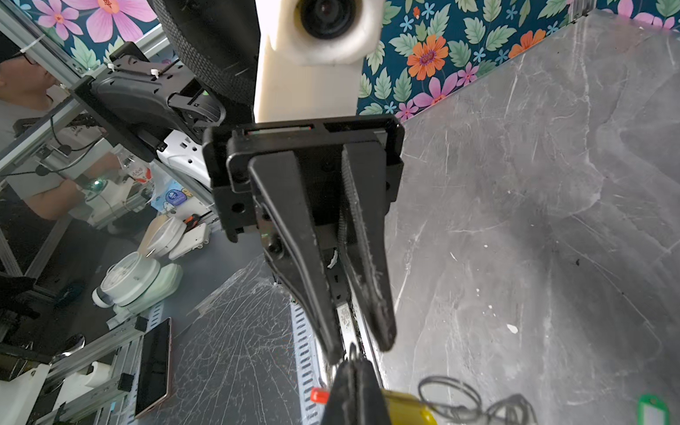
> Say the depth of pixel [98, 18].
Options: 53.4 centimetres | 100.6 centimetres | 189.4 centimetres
53.4 centimetres
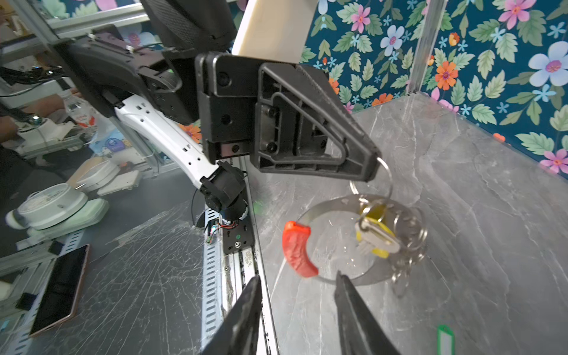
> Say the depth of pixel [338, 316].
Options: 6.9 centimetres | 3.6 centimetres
6.9 centimetres
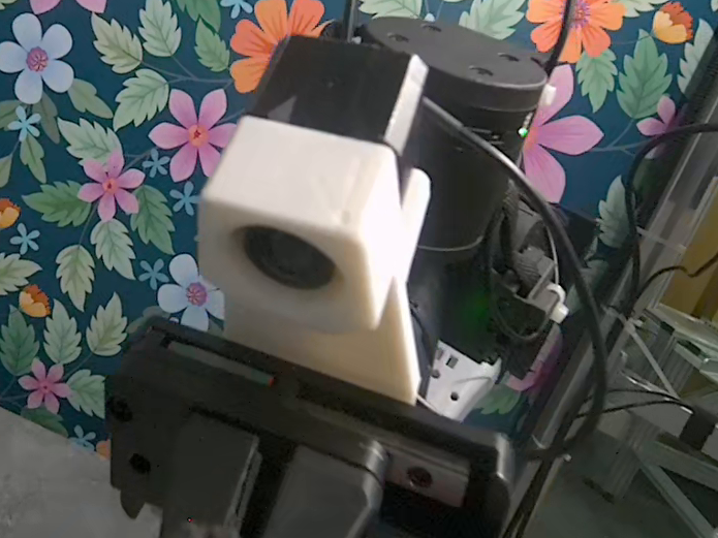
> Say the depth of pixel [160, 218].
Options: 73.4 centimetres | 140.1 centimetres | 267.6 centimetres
73.4 centimetres
